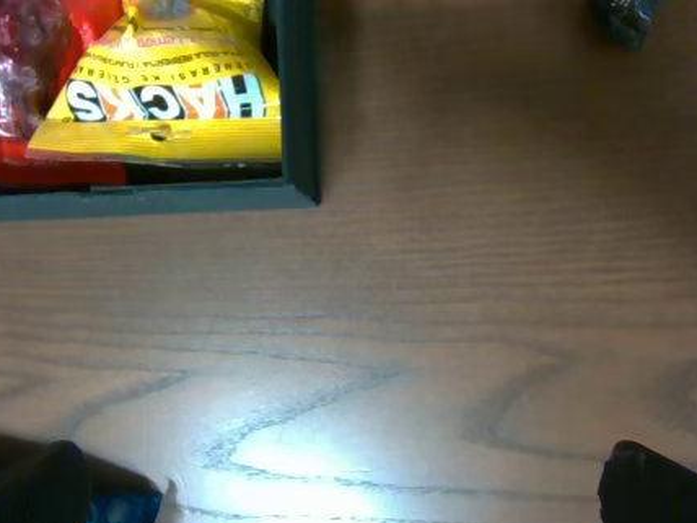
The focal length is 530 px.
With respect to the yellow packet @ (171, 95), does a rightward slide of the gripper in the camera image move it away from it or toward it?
Away from it.
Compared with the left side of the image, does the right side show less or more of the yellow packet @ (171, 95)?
Less.
